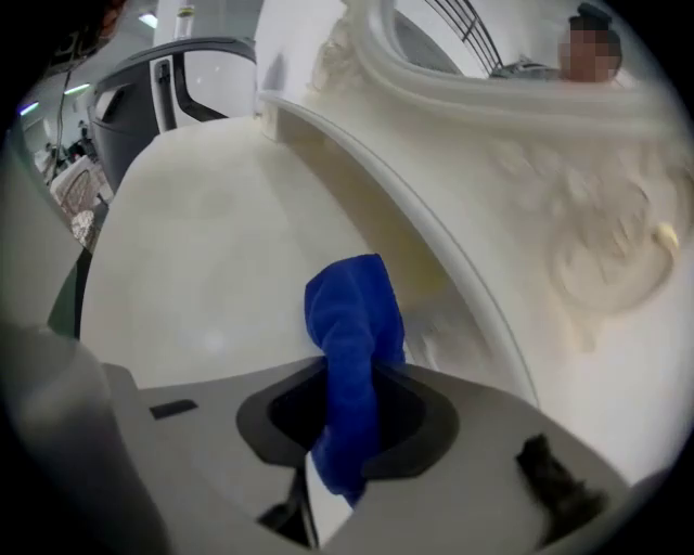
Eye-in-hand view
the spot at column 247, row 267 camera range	5 in
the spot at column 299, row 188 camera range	8 in
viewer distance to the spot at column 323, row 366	3 in
